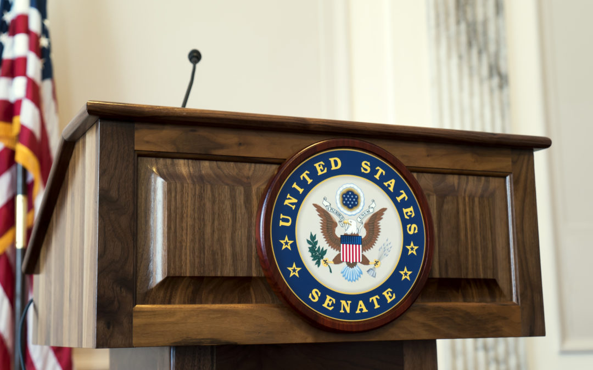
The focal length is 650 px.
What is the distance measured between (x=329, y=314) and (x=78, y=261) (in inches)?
18.8

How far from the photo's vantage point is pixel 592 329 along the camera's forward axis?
10.7ft

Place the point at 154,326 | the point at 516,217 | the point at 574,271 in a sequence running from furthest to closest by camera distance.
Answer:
the point at 574,271
the point at 516,217
the point at 154,326

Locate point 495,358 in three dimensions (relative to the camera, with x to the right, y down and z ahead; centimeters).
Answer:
(95, 83, 307)

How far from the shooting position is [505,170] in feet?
4.75

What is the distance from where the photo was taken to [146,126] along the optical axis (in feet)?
3.74

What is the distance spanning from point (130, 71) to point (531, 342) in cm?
234

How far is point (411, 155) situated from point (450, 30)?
223 centimetres

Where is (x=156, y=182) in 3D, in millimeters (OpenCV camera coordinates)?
(-247, -5, 1142)

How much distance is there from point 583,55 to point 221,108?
2.01 m

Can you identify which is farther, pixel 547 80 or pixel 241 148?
pixel 547 80

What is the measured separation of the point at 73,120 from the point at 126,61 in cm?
189

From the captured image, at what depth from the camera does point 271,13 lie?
3.30 metres

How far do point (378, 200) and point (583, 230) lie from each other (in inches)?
97.8

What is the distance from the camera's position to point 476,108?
3334mm

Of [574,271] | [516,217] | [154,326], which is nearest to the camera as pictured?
[154,326]

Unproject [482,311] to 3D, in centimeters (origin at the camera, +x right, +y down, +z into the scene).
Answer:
(39, 26, 135)

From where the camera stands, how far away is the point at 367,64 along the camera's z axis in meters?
3.43

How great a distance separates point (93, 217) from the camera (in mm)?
1112

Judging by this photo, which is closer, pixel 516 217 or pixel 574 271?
pixel 516 217

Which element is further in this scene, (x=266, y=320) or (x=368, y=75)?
(x=368, y=75)

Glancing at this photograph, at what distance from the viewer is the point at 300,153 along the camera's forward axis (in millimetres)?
1213

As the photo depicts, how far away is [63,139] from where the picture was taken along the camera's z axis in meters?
1.26
